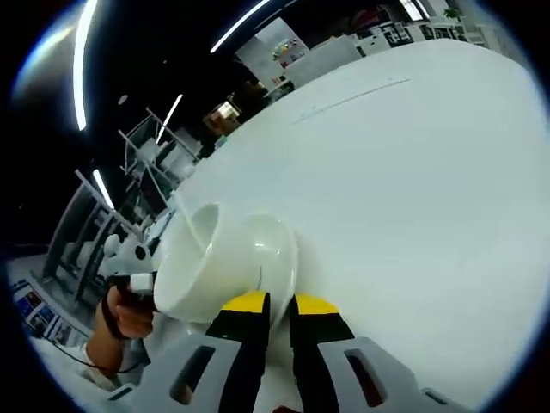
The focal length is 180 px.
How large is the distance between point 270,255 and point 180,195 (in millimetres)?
959

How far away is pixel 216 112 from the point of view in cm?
460.4

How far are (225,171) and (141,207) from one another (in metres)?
6.025

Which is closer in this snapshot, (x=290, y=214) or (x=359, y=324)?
(x=359, y=324)

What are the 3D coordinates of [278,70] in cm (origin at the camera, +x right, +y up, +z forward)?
(-1.5, 387.4, 403.1)

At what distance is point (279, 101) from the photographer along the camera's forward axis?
85.3cm

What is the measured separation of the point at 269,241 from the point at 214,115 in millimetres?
5564

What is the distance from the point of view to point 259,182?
29.7 centimetres

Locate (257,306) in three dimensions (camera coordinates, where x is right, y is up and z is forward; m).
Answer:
(-0.012, -0.054, 0.089)

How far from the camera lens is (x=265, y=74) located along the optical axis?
14.065 ft

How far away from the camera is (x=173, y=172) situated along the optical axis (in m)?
2.234

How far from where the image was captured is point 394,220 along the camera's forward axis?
0.110 meters

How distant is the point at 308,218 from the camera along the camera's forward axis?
0.557 ft

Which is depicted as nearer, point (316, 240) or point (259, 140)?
point (316, 240)

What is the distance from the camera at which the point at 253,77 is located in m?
4.542

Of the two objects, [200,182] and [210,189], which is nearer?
[210,189]

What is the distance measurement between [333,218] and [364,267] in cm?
5.4
